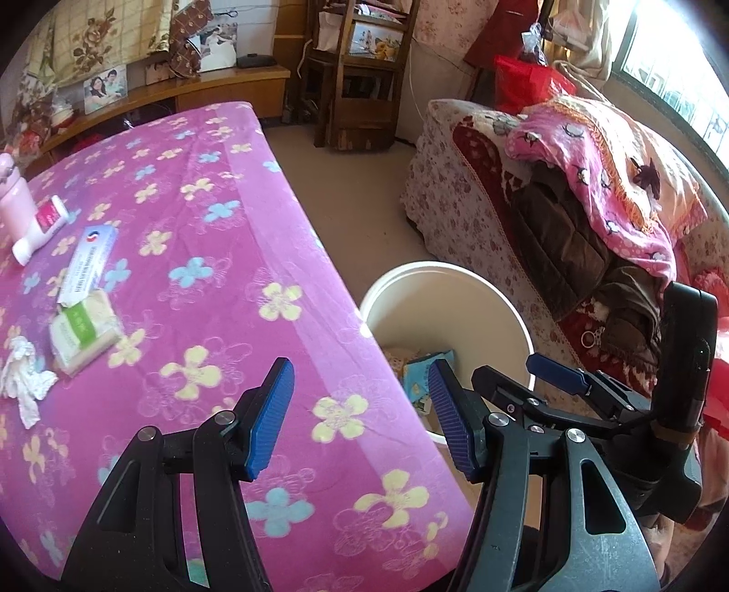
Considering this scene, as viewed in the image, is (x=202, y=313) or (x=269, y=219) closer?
(x=202, y=313)

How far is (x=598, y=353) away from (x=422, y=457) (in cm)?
47.7

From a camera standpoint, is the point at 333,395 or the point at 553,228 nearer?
the point at 333,395

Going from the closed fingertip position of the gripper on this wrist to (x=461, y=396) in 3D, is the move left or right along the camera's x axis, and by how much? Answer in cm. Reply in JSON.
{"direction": "right", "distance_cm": 3.5}

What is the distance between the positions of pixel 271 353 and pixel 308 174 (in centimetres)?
109.4

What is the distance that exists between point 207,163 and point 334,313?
309 millimetres

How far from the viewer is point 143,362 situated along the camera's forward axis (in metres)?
0.17

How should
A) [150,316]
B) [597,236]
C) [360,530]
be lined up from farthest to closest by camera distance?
[597,236], [150,316], [360,530]

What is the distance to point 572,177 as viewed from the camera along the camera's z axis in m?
0.39

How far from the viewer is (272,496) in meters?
0.14

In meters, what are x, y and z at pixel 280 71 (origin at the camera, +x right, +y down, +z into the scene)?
(-0.375, -1.052, 0.948)

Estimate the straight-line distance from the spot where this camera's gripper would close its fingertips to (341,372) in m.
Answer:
0.08

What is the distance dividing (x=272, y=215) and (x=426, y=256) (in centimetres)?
73.0

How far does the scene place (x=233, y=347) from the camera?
7.74 inches

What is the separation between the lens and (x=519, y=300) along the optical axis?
0.59 meters

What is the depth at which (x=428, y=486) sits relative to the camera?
0.534 feet

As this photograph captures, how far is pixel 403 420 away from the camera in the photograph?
19.1 cm

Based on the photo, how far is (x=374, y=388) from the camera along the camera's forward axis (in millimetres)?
201

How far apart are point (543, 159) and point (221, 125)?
636 millimetres

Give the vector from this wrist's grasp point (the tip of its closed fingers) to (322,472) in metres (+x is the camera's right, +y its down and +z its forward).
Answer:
(-0.025, 0.081, 0.028)

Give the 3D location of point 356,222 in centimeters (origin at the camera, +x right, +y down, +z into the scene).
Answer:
(-1.9, -27.2, 98.3)

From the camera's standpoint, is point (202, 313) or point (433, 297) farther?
point (433, 297)

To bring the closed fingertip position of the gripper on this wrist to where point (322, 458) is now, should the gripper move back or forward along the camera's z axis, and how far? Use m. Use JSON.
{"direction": "forward", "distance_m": 0.034}

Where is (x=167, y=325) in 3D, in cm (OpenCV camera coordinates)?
(-16.0, 2.3, 19.2)

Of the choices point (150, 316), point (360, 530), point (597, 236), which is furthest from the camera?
point (597, 236)

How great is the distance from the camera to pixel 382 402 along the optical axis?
0.20 m

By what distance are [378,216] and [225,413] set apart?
3.316 feet
